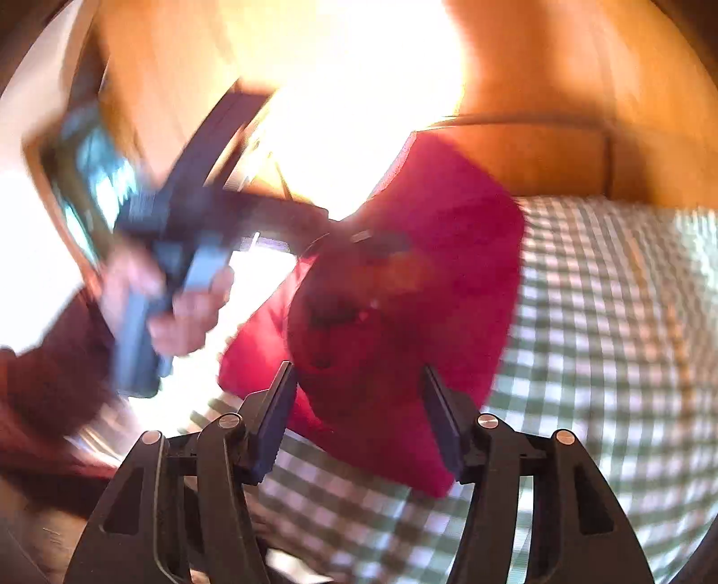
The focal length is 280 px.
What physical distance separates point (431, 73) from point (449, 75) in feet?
0.107

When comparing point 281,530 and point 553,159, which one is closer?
point 281,530

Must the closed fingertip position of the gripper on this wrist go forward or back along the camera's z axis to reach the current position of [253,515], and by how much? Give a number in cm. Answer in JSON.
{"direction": "forward", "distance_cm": 3.6}

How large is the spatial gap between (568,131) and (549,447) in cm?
51.6

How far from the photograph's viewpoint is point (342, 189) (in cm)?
66.6

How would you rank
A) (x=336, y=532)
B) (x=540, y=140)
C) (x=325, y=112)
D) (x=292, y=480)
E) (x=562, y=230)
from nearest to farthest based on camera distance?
(x=336, y=532) < (x=292, y=480) < (x=562, y=230) < (x=540, y=140) < (x=325, y=112)

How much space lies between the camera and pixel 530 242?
294 millimetres

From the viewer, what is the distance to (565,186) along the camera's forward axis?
376 mm

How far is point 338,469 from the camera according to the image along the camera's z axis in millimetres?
182

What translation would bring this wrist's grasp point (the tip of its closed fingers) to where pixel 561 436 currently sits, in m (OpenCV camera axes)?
(0.060, 0.005, -0.069)

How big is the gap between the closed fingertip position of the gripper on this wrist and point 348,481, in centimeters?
10.7

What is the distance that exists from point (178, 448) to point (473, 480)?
89mm

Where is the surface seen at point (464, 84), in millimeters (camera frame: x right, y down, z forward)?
(181, -373, 344)

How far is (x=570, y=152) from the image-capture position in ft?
1.082

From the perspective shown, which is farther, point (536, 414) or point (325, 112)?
point (325, 112)

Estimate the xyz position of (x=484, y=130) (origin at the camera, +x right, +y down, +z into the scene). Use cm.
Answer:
(22.3, -30.4, 38.9)

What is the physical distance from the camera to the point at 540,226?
0.310m

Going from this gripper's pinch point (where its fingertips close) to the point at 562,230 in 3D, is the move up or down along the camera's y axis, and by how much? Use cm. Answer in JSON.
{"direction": "up", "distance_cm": 13.2}

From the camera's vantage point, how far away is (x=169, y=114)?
2.060ft

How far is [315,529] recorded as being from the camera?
0.491 feet

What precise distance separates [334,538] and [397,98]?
2.240 feet

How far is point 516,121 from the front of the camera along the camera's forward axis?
348mm

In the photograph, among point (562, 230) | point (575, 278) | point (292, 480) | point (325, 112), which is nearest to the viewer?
point (292, 480)

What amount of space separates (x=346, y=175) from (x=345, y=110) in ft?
0.576

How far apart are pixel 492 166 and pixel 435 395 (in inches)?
19.34

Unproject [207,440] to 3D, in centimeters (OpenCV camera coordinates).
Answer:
(-4.4, 4.1, 6.5)

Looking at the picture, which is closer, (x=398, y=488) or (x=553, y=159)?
(x=398, y=488)
